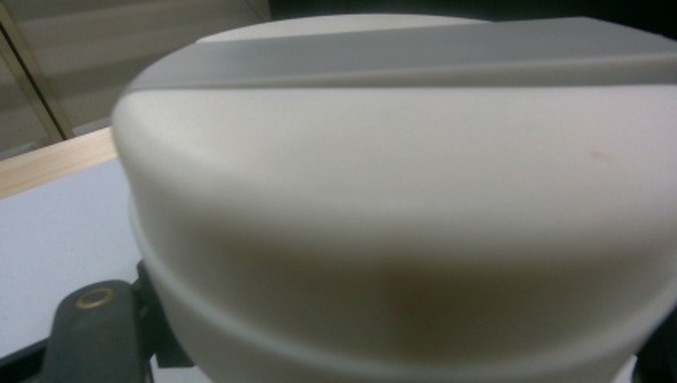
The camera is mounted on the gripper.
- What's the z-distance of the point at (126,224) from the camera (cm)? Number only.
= 19.0
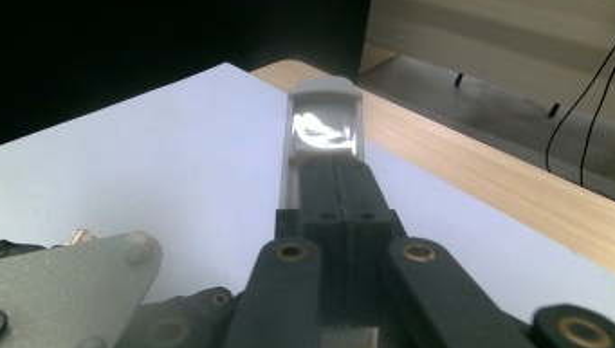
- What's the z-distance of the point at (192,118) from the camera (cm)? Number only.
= 38.0
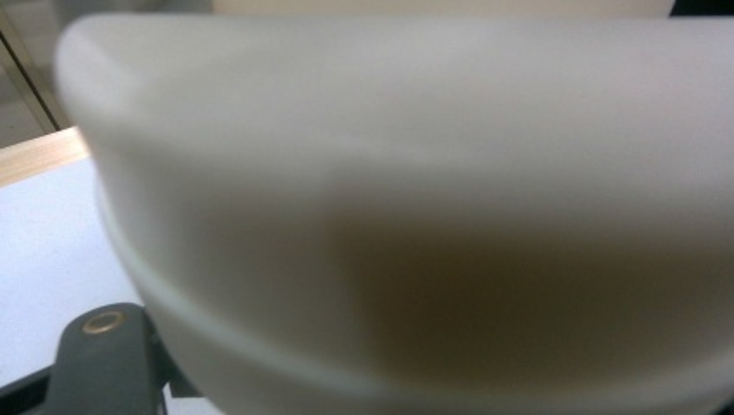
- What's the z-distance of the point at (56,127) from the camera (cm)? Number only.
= 112.6
